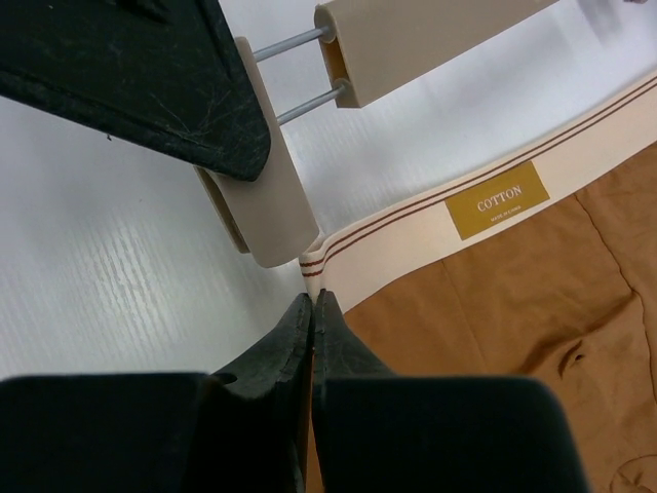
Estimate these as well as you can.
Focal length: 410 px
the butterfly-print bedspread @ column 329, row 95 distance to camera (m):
not in frame
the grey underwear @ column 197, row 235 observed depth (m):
not in this picture
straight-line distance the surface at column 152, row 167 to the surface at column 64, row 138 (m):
0.042
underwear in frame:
1
